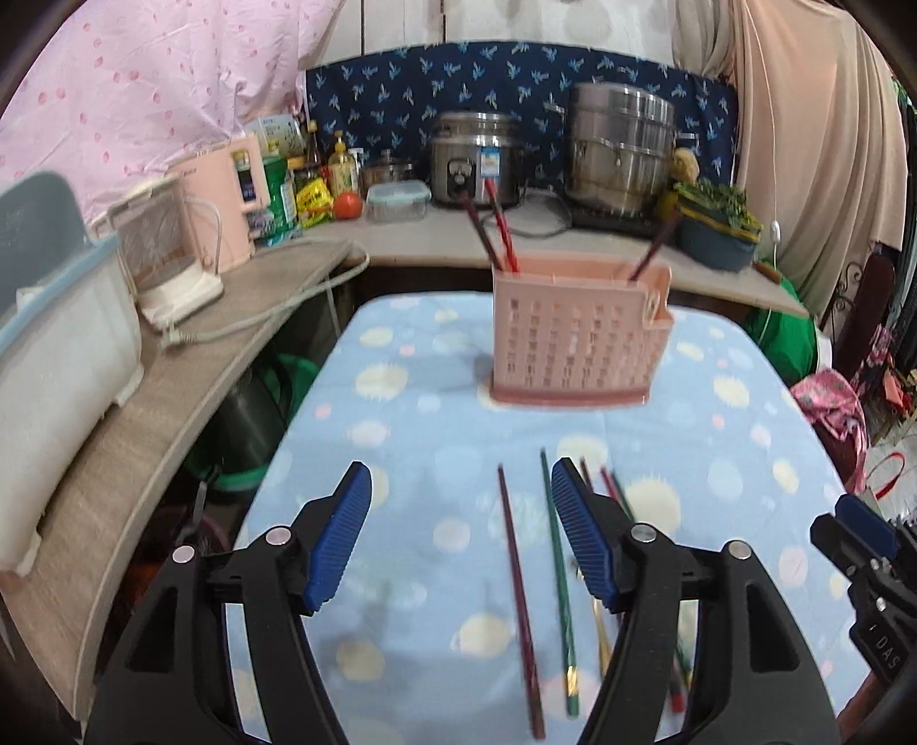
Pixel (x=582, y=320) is 4 inches above the table.
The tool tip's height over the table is 6 inches.
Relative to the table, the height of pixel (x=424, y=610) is 0 inches.
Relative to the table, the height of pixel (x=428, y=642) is 0 inches.
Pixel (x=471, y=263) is 1 inch above the table.
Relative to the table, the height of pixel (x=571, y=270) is 5 inches.
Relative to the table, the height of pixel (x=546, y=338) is 3 inches.
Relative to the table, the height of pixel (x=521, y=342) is 3 inches.
